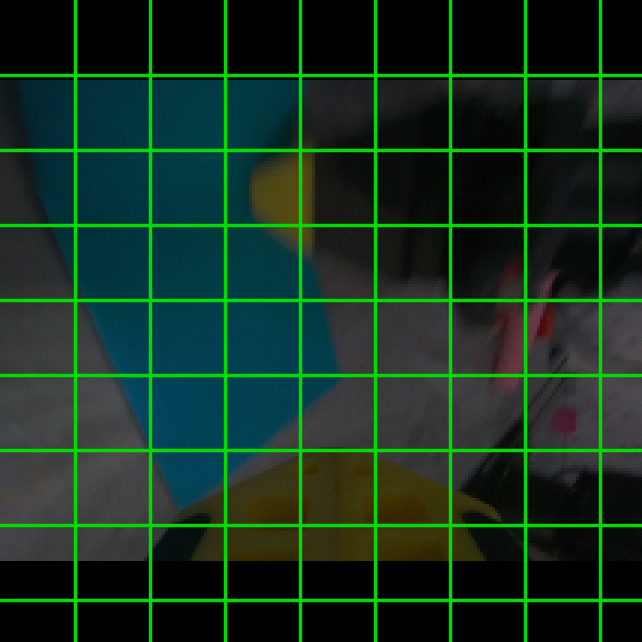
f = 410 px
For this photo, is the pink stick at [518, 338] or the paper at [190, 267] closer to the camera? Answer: paper
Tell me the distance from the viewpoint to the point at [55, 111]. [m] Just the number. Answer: 0.114
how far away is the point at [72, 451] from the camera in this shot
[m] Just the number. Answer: 0.125
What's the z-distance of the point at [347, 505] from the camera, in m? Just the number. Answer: 0.065
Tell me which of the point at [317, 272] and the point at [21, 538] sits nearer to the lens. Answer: point at [21, 538]
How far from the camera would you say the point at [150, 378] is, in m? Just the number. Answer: 0.141
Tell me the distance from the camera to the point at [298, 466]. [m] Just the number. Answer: 0.080
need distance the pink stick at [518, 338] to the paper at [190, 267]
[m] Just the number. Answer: 0.322
